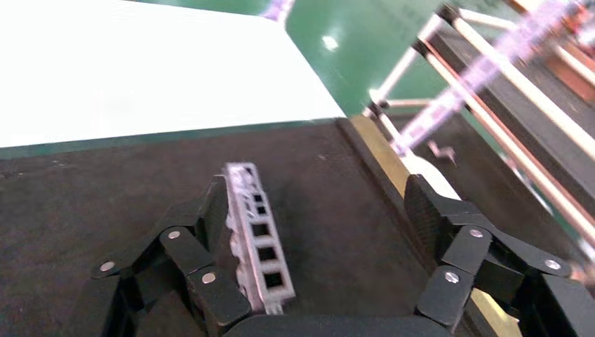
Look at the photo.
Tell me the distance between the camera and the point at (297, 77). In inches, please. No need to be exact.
27 in
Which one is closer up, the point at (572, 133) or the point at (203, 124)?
The point at (203, 124)
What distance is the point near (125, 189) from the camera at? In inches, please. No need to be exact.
10 in
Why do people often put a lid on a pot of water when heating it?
A lid traps heat so the water boils sooner.
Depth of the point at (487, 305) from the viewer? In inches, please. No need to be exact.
13 in
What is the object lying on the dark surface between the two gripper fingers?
A pale strip with square holes
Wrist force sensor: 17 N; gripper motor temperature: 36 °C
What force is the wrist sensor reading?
17 N
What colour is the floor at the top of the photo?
The floor is green.
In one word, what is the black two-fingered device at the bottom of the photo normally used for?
Gripping
